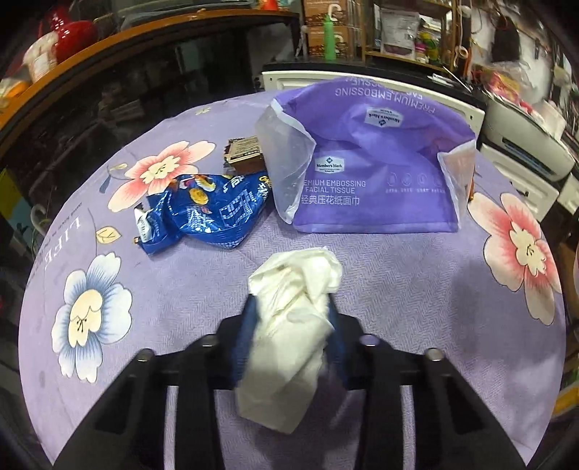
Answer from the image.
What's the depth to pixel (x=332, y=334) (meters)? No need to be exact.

0.09 m

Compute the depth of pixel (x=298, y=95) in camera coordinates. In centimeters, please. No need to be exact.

11 cm

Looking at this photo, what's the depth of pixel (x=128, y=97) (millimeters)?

1206 mm

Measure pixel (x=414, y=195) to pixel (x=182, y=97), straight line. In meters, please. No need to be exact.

1.47 m

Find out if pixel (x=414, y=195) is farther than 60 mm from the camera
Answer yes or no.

yes

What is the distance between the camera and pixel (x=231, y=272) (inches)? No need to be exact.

6 in

